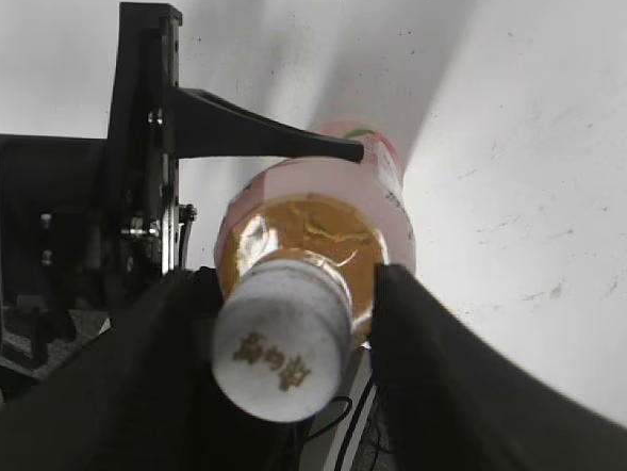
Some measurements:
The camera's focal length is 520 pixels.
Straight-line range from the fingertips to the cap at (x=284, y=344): 2 centimeters.
